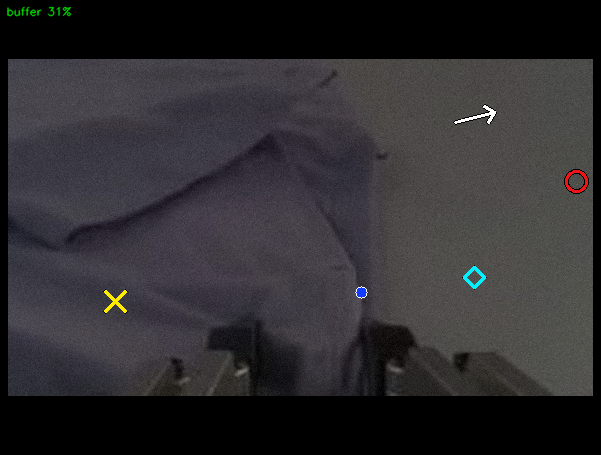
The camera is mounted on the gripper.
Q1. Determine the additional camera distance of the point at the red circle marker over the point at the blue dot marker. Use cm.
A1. About 9cm

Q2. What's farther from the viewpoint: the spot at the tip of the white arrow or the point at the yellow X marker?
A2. The spot at the tip of the white arrow

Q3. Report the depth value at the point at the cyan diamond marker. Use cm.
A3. About 29cm

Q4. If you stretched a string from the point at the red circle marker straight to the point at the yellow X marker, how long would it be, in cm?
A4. About 23cm

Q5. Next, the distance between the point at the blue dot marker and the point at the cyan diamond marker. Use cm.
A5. About 5cm

